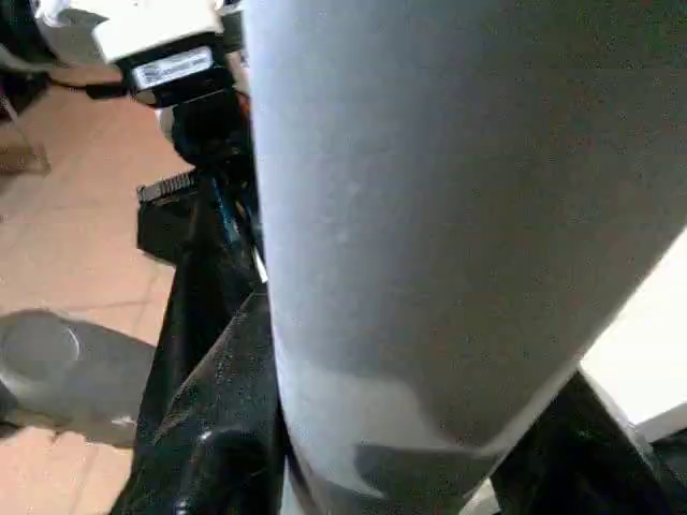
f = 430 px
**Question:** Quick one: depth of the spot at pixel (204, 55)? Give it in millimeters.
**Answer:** 247 millimeters.

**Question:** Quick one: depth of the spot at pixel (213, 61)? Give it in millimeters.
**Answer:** 248 millimeters.

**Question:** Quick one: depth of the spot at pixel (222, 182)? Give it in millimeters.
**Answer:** 269 millimeters.

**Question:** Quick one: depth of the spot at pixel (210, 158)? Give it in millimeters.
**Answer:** 273 millimeters.

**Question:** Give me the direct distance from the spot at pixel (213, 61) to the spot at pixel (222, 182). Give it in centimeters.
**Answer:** Straight line: 7.1 centimeters.

